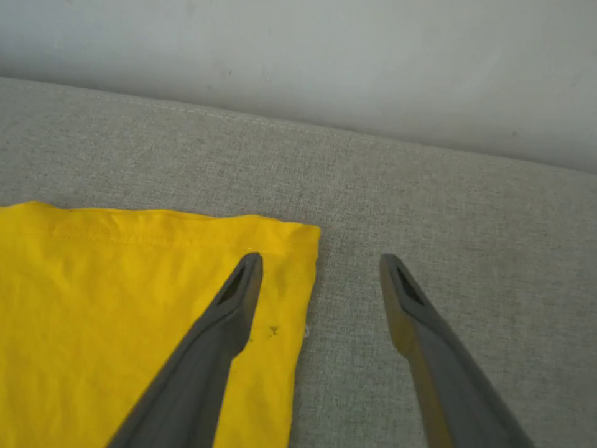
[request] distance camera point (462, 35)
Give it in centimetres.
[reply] Around 19.0 cm
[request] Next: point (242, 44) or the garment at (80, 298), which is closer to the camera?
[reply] The garment at (80, 298)
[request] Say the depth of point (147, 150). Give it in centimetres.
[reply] Around 21.9 cm
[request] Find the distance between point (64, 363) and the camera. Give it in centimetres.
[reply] Around 16.7 cm
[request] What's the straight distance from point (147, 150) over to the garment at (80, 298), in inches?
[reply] Around 4.1 in
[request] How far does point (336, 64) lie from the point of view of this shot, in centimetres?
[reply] Around 23.1 cm
